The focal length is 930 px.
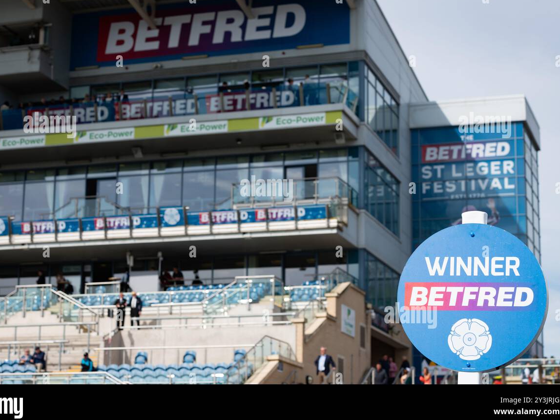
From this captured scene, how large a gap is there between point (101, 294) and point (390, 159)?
54.3 ft

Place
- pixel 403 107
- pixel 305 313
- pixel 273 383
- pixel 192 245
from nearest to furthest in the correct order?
pixel 273 383 → pixel 305 313 → pixel 192 245 → pixel 403 107

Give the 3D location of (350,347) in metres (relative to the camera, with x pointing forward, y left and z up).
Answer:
(33.41, -2.52, -4.93)

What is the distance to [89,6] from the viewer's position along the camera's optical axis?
1761 inches

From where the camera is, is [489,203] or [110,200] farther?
[489,203]

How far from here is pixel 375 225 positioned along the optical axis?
4113 cm

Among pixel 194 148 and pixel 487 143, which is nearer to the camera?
pixel 194 148

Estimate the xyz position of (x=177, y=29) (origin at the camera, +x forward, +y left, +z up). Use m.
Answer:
(43.26, 4.78, 8.41)

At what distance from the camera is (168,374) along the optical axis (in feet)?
81.6

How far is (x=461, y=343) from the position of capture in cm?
470

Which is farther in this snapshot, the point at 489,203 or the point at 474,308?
the point at 489,203

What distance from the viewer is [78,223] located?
39.6 m

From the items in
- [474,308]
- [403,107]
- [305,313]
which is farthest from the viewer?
[403,107]

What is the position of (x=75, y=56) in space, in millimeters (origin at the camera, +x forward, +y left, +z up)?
(44562, 9811, 7382)

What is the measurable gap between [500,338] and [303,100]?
34629 mm

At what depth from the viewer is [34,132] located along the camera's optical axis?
41351 mm

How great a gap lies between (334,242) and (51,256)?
13.1m

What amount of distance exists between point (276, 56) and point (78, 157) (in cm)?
1033

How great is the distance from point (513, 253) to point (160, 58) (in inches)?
1564

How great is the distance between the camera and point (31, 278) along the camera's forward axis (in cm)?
4339

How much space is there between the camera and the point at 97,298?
34.9m

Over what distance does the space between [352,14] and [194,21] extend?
7464 mm

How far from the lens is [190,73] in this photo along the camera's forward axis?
4255cm
